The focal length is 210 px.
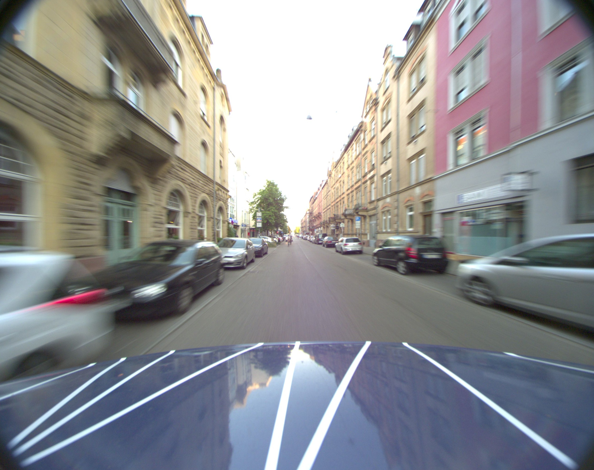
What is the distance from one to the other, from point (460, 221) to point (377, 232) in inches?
411

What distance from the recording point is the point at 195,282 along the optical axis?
478cm

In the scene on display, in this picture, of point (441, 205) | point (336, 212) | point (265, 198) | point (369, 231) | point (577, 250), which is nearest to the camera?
point (577, 250)

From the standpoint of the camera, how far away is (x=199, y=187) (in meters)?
13.3

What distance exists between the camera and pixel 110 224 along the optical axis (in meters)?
7.32

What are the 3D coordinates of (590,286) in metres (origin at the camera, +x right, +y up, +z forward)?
(4.07, -0.68, 2.91)

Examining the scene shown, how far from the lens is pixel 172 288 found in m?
3.88

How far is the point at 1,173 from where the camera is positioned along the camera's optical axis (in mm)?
4818

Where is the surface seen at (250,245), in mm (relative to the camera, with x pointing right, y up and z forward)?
(-2702, -456, 11706)

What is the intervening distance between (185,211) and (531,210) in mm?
15437

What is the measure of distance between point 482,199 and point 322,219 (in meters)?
53.4

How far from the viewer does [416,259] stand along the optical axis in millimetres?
7855

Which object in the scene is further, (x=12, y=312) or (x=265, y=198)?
(x=265, y=198)

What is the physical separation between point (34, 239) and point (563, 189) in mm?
15159

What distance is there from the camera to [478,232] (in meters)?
10.4

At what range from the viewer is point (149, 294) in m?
3.53

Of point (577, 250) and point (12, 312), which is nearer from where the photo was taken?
point (12, 312)

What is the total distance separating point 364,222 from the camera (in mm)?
26475

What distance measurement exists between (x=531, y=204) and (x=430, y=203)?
690 centimetres

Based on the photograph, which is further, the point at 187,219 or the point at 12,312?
the point at 187,219

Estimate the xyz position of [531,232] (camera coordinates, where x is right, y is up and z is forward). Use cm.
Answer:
(861, 17, 771)

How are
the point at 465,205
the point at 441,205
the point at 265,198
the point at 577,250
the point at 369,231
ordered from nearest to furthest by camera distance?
1. the point at 577,250
2. the point at 465,205
3. the point at 441,205
4. the point at 369,231
5. the point at 265,198

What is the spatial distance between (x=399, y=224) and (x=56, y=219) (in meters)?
19.2
